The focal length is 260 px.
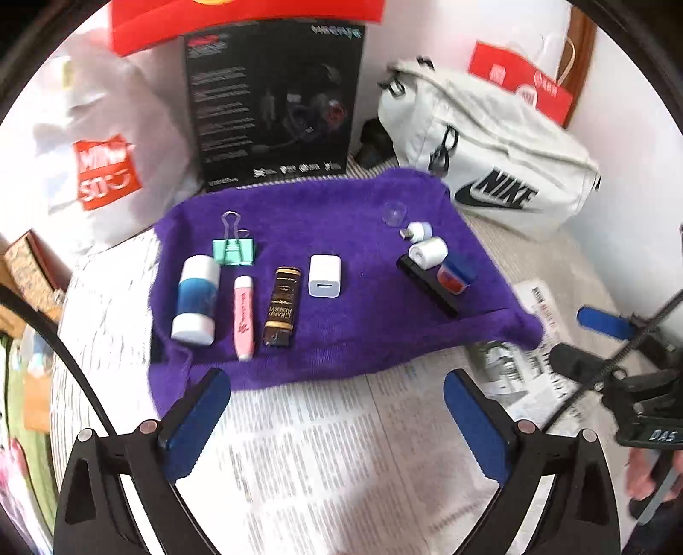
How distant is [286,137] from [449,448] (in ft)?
1.255

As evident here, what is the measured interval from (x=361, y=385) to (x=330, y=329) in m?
0.054

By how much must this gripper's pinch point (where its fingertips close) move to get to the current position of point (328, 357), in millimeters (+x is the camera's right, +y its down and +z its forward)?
(-5, 7, 46)

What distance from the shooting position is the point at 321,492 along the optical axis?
0.153 metres

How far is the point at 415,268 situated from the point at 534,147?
10.90 inches

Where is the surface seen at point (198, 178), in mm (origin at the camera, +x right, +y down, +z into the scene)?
(-194, -164, 302)

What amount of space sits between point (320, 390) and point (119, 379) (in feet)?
0.624

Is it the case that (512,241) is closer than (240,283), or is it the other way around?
(240,283)

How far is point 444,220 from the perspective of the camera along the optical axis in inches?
11.78

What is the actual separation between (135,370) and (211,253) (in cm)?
14.5

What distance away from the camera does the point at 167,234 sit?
228 millimetres

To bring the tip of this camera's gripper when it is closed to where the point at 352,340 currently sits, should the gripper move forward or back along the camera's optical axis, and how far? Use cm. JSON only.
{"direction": "forward", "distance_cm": 8.9}

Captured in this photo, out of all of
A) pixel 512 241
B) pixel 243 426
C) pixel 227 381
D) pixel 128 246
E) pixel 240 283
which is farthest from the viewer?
pixel 512 241

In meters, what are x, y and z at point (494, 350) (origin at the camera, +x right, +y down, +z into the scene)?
(0.160, 0.055, 0.228)

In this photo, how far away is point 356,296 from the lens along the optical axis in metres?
0.242

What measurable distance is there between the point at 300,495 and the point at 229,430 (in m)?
0.073

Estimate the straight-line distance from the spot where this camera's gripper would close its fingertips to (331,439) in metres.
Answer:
0.087

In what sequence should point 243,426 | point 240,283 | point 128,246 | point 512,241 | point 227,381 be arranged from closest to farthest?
1. point 227,381
2. point 243,426
3. point 240,283
4. point 128,246
5. point 512,241

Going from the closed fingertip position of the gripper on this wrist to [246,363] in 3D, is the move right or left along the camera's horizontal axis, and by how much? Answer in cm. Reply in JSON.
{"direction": "left", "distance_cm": 6.2}

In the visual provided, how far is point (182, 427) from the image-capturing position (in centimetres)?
6.6

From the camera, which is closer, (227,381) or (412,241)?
(227,381)

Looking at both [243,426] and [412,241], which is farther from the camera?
[412,241]

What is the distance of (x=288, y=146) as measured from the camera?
30.0 centimetres

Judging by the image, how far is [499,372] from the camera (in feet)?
0.706

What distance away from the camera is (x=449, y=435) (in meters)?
0.182

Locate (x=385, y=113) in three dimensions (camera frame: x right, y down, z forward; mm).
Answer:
(72, -272, 316)

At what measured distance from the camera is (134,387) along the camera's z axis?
172mm
